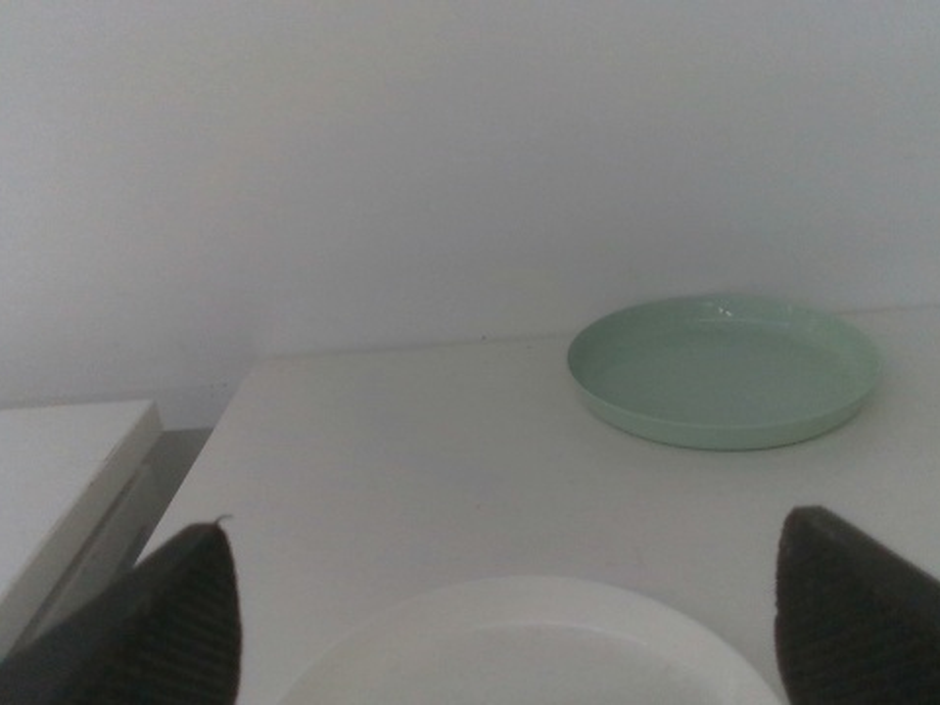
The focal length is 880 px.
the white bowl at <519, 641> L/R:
right
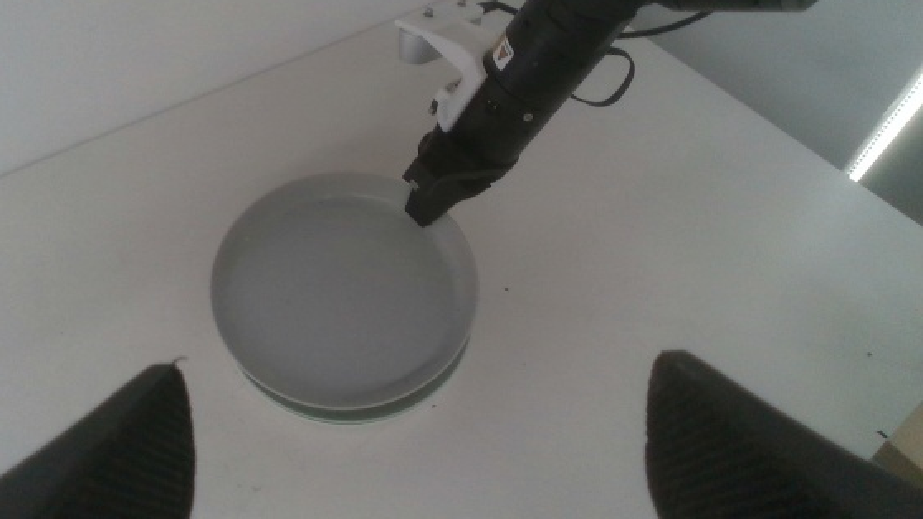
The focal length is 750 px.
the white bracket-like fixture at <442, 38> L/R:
right
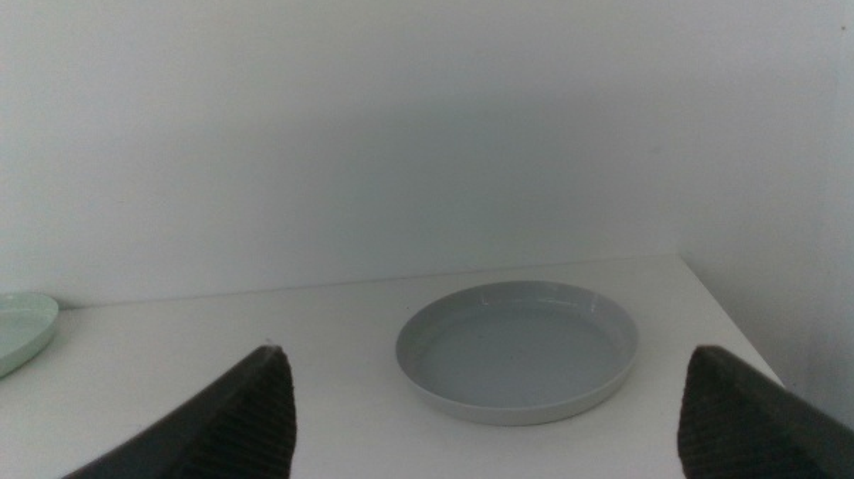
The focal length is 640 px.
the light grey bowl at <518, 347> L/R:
right
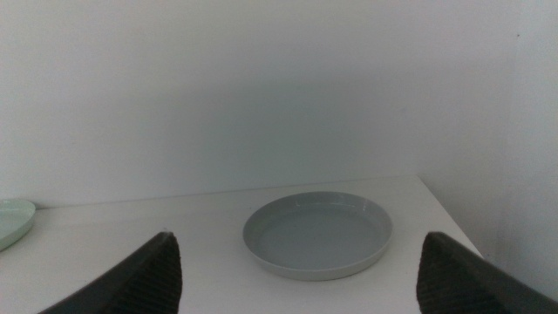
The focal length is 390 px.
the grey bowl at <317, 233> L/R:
right
